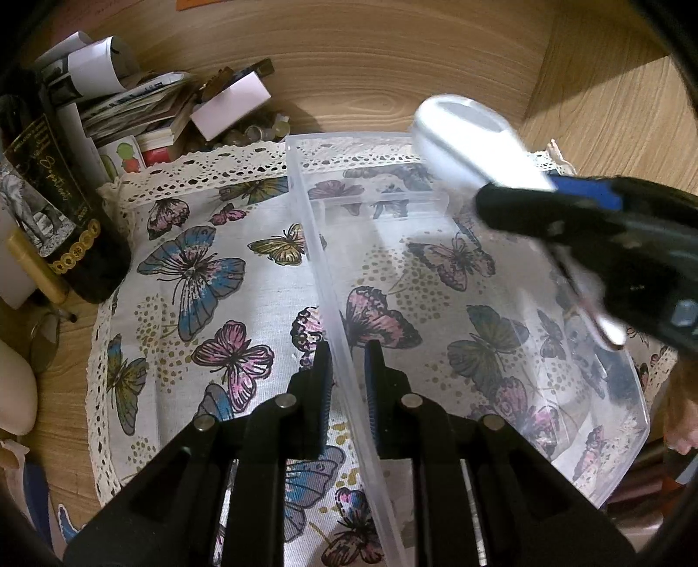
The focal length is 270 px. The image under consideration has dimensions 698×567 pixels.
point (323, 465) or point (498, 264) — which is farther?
point (498, 264)

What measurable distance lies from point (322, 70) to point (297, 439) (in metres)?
0.34

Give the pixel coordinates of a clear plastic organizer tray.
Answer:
(620, 458)

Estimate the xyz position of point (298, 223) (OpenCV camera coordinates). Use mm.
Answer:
(-40, -47, 210)

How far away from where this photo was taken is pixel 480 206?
0.311ft

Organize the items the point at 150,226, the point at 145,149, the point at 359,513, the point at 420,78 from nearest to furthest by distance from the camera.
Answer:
the point at 359,513, the point at 145,149, the point at 150,226, the point at 420,78

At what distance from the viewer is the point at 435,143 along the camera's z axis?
10.1 centimetres

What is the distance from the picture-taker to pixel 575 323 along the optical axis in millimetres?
175

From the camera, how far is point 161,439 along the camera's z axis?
10.6 centimetres

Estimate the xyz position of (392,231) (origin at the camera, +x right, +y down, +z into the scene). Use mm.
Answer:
(36, -42, 216)

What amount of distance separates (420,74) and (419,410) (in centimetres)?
37.2

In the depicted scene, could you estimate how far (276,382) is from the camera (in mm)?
137

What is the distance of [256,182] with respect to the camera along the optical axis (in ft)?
0.72

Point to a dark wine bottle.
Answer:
[66, 209]

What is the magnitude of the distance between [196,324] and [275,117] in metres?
0.21

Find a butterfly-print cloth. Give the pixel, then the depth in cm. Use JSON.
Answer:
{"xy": [196, 279], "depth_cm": 16.9}

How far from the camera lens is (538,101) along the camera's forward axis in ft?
0.95

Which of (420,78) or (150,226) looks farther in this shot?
(420,78)

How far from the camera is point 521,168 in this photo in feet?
0.27

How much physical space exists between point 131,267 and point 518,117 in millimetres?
584
